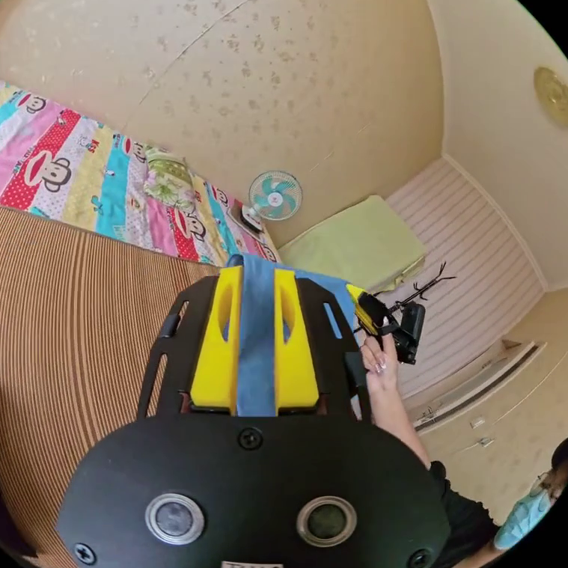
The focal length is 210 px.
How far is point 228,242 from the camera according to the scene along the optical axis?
114.0 cm

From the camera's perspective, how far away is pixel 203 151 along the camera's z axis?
1137mm

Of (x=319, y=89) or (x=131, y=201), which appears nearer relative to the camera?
(x=131, y=201)

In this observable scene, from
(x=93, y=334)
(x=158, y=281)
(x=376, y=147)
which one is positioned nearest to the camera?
(x=93, y=334)

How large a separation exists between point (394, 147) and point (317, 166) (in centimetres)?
97.1

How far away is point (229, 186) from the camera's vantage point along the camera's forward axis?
146.5cm

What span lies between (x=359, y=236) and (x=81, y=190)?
2328mm

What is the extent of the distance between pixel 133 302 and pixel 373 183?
2.492 metres

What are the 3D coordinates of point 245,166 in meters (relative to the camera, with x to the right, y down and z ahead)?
(-0.270, -0.854, 1.377)

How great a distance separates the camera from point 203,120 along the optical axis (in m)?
0.966

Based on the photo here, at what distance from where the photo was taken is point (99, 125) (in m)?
0.621

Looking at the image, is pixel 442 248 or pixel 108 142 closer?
pixel 108 142

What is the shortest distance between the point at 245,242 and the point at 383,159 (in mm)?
1770

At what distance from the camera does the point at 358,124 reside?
1.424 m

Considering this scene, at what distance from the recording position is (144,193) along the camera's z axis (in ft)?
2.472

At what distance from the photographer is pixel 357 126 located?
4.694ft

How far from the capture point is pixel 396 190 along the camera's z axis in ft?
8.010

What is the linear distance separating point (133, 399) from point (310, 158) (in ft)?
6.090

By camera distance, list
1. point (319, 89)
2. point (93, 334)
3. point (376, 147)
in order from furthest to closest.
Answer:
1. point (376, 147)
2. point (319, 89)
3. point (93, 334)

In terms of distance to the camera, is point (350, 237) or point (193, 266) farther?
point (350, 237)

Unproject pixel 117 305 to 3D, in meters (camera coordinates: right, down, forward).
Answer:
(-0.432, 0.062, 0.442)

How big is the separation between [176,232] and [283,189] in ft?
2.709

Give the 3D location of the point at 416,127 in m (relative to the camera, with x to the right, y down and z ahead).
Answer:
(1.466, -1.623, 1.636)
